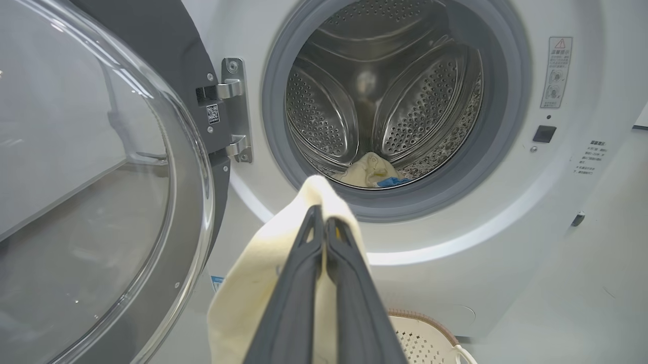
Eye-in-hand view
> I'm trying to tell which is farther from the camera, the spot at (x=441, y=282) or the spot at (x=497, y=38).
spot at (x=441, y=282)
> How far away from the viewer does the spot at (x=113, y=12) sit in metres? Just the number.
0.146
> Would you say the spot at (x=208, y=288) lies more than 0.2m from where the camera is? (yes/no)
yes
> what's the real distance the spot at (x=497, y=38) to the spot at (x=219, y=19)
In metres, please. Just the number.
0.302
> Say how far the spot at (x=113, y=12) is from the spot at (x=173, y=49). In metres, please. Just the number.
0.046
